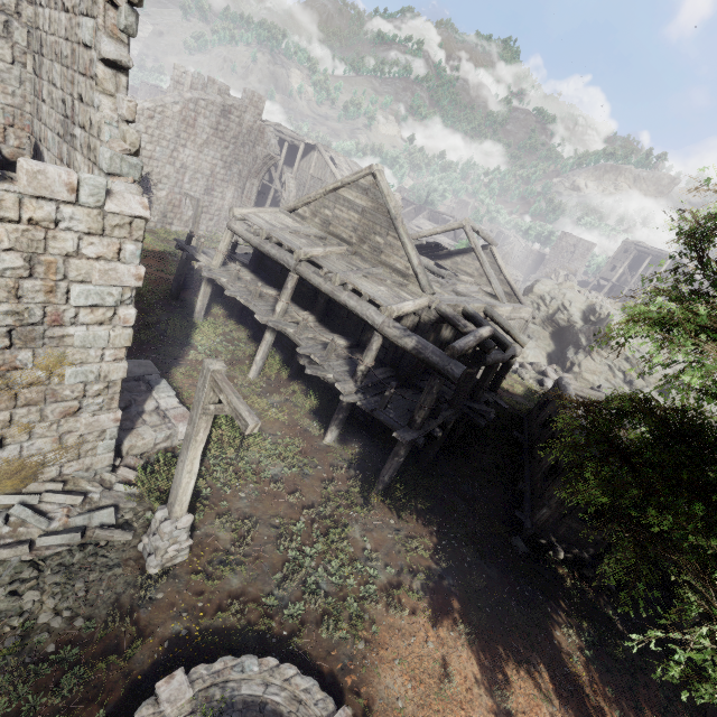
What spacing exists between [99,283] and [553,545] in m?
13.8

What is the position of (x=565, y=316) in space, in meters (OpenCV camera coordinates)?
(17.44, -3.54, 30.25)

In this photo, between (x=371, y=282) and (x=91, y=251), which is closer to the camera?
(x=91, y=251)

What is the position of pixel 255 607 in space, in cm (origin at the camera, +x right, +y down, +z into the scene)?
(-209, 507, 730)

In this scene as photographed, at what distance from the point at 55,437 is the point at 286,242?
9244mm

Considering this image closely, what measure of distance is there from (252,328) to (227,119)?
19670 mm

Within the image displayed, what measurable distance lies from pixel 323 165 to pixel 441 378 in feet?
119

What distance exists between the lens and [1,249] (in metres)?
5.06

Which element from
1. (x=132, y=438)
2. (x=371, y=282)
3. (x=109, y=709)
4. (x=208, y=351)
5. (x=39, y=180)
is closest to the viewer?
(x=39, y=180)

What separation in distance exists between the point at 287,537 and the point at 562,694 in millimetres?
6973

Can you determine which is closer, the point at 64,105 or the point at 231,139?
the point at 64,105

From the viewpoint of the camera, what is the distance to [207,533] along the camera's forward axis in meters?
8.33

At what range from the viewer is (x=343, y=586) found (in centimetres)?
833

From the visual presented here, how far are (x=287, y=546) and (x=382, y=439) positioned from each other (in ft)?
19.7

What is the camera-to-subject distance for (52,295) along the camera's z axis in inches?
228

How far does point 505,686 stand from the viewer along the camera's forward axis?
25.0 ft

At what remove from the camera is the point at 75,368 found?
21.9 ft

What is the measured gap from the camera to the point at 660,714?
324 inches

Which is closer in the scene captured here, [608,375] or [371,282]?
[371,282]

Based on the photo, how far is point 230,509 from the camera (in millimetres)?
9078

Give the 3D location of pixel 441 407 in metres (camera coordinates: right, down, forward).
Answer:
(2.62, 1.53, 11.27)

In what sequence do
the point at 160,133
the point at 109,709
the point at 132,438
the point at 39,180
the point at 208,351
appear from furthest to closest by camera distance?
the point at 160,133, the point at 208,351, the point at 132,438, the point at 109,709, the point at 39,180

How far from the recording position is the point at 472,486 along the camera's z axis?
43.3 ft
